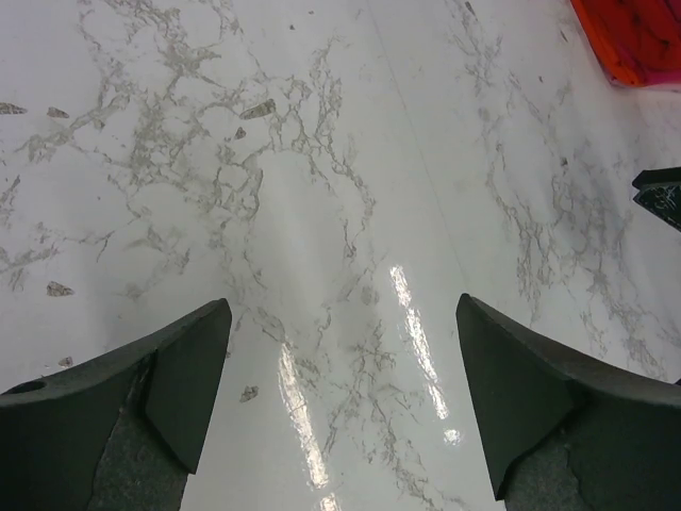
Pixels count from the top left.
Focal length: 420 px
Question: I'm wondering how far the surface at x=453, y=489 is from the surface at x=569, y=328. Round it.
Answer: Roughly 0.16 m.

Question: Depth ordering question: the surface at x=569, y=328 in front of the surface at x=227, y=66 relative to the camera?
Answer: No.

Question: Between the surface at x=227, y=66 and the surface at x=377, y=424, how far is it? Round it.
Answer: Roughly 0.24 m.

